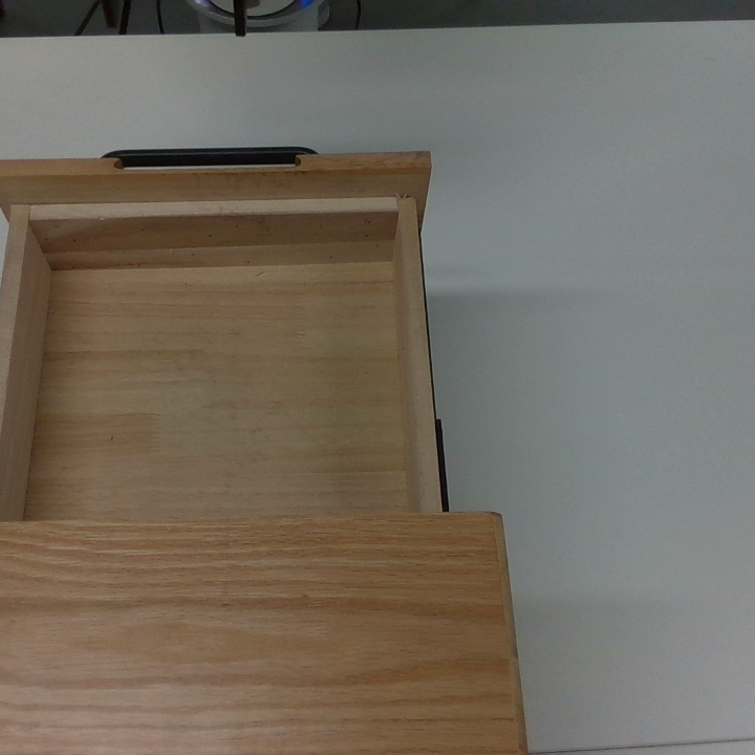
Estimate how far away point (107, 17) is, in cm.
67.1
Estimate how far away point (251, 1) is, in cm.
65.6
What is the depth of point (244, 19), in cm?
67.2
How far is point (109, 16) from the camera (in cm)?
66.9
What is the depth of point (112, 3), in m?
0.666
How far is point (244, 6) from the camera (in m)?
0.660
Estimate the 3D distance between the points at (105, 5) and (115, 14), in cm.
1.8
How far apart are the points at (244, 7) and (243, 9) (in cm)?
0.2
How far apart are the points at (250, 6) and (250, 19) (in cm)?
1.2
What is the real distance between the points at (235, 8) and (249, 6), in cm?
1.0
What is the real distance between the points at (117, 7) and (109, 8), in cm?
2.1
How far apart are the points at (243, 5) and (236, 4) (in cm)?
0.7
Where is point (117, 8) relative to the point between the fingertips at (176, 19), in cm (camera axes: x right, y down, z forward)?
-4.2, -0.7, -0.3
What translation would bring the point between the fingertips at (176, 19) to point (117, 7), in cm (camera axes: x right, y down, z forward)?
-4.2, -0.7, -0.3
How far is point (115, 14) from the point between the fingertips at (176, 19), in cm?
4.4
